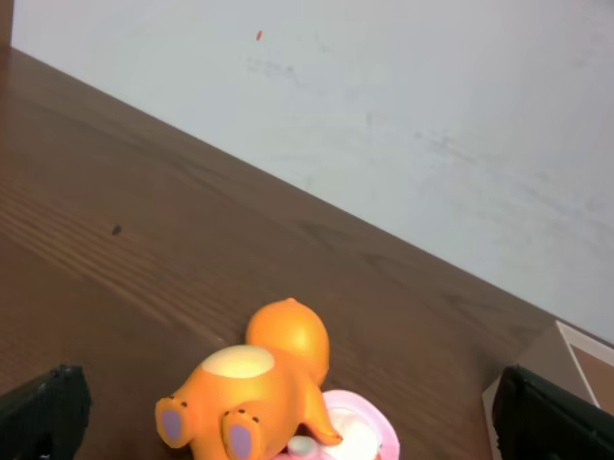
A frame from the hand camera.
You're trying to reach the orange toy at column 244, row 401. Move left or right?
left
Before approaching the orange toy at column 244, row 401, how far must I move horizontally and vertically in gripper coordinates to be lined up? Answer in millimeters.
19 millimeters left, 94 millimeters down
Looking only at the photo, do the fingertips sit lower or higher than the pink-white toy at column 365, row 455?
higher
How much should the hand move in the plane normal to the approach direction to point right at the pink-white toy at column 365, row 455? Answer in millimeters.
45 millimeters right, 140 millimeters down
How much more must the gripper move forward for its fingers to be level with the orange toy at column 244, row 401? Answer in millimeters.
approximately 84 millimeters
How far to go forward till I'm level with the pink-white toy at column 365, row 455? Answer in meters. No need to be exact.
approximately 0.09 meters
